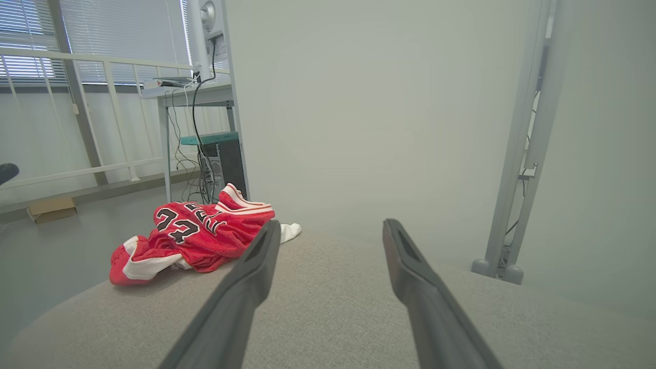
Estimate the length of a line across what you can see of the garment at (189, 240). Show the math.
True size: about 12.8 cm
Opposite edges: (177, 202), (200, 271)
Size in pixels = sqrt((200 - 177)^2 + (271 - 202)^2) = 73 px
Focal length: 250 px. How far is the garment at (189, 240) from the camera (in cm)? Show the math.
Depth = focal length * true size / size in pixels = 250 * 12.8 / 73 = 43.8 cm
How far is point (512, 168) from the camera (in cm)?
57.2
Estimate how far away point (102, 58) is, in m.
2.050
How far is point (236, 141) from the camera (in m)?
1.933
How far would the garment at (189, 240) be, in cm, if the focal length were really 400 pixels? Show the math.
Depth = focal length * true size / size in pixels = 400 * 12.8 / 73 = 70.1 cm
